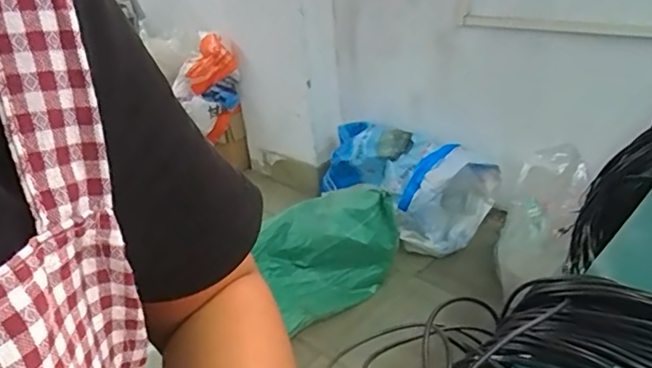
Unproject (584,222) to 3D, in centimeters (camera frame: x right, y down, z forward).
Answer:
(35.4, 5.2, 72.6)

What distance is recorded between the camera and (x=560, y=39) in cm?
129.7

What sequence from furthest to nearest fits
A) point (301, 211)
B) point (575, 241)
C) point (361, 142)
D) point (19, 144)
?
point (361, 142) > point (301, 211) > point (575, 241) > point (19, 144)

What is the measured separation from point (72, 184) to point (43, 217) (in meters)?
0.01

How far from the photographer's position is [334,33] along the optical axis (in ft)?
6.11

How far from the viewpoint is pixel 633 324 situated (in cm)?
33.7

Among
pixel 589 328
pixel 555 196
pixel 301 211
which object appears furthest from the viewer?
pixel 301 211

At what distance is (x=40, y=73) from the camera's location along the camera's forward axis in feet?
0.57

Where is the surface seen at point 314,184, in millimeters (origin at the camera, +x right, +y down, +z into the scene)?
(-43, 1, 2007)

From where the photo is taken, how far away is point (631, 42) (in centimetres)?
116.7

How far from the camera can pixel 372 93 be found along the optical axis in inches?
74.43

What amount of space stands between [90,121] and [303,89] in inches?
69.00

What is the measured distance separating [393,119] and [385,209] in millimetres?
541

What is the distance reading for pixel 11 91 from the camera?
0.17 m

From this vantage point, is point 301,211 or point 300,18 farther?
point 300,18

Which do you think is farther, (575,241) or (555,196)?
(555,196)

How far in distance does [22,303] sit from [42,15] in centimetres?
9.3

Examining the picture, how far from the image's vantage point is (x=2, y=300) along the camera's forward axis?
0.16 meters

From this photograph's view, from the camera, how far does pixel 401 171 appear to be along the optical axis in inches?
64.88

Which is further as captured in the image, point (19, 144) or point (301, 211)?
point (301, 211)

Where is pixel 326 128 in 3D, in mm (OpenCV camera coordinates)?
(1, -201, 1923)

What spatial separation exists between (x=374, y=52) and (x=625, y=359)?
1.58 meters

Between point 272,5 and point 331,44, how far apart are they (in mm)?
246
